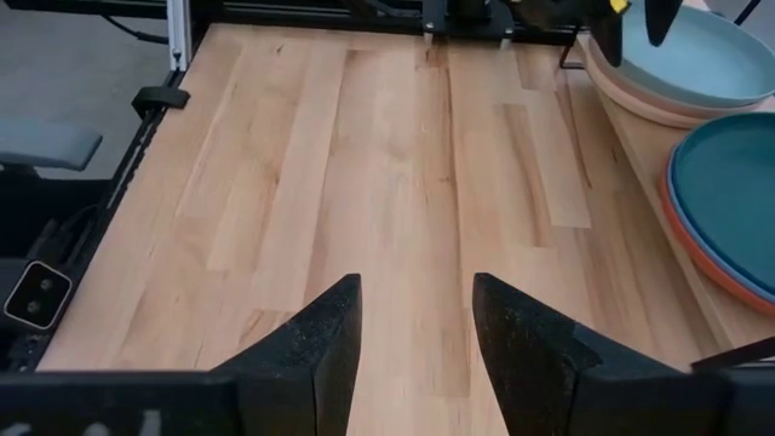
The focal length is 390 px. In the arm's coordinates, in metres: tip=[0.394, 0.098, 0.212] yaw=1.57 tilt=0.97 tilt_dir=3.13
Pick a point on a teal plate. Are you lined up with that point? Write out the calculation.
Teal plate: at (724, 155)
Where the gripper would land if it went straight down: (392, 415)
Gap right in the picture ≈ 0.298 m
Gap up in the picture ≈ 0.203 m
Picture right, in the arm's axes = (cos(yaw), sin(yaw)) = (cos(1.57), sin(1.57)) = (0.001, 1.000)
Picture up, in the arm's axes = (-sin(yaw), cos(yaw)) = (-1.000, 0.001)
Move = gap right × picture right + gap up × picture up = 0.298 × (0.001, 1.000) + 0.203 × (-1.000, 0.001) = (-0.203, 0.298) m
New position = tip + move = (0.394, 0.098) + (-0.203, 0.298) = (0.191, 0.396) m
Distance to move = √((-0.203)² + 0.298²) = 0.361 m
Lined up (within 0.02 m)? 0.361 ≥ 0.02, so no
